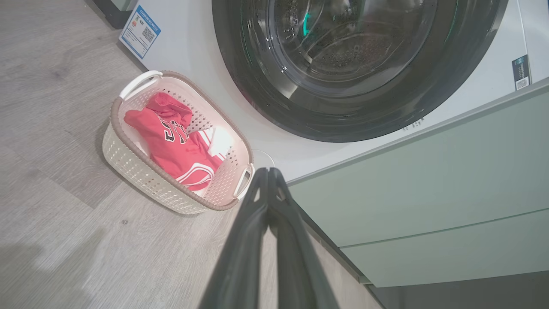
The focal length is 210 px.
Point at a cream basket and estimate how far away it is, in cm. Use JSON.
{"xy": [132, 163], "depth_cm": 38.9}
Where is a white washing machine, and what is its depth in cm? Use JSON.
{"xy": [336, 76], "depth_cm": 49.4}
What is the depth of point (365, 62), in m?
0.457
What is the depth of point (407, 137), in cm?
53.1
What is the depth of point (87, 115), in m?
0.445
